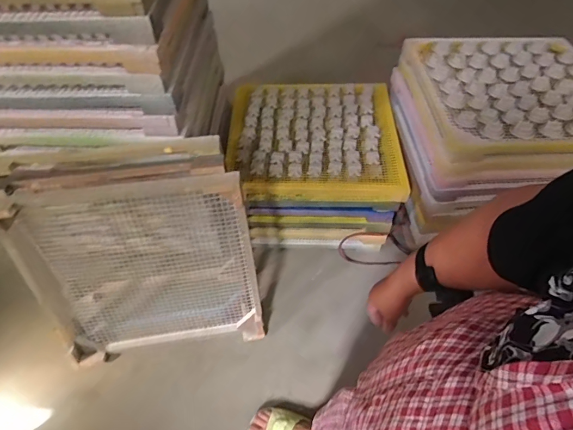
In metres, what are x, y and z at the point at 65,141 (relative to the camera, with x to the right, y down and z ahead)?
(-0.615, -0.204, 1.125)

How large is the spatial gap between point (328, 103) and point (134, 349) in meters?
1.172

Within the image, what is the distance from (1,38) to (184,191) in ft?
1.710

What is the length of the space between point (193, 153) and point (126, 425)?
86.8 centimetres

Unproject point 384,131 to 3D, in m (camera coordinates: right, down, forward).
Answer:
(0.382, -0.321, 1.491)

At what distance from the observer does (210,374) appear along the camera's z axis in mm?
1295

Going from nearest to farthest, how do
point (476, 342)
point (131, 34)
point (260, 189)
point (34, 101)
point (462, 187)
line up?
1. point (476, 342)
2. point (131, 34)
3. point (34, 101)
4. point (462, 187)
5. point (260, 189)

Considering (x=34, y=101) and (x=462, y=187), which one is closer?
(x=34, y=101)

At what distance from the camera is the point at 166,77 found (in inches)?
37.60

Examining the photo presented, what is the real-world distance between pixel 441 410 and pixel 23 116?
1.186 metres

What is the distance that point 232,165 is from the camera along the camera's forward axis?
1347mm

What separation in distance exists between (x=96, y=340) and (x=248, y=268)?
57.5 cm

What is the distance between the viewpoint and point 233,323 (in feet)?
4.396

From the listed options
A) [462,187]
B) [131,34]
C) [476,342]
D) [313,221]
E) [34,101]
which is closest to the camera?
[476,342]

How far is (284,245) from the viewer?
60.40 inches

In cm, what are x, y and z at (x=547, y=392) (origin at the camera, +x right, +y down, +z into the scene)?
(10.5, 7.1, 15.1)

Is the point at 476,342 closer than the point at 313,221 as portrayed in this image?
Yes

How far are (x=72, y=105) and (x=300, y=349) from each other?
0.976 meters

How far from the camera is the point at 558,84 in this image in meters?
1.260

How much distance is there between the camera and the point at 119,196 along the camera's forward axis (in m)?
1.055

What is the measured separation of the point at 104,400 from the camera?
1.259 meters

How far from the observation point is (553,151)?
1071mm
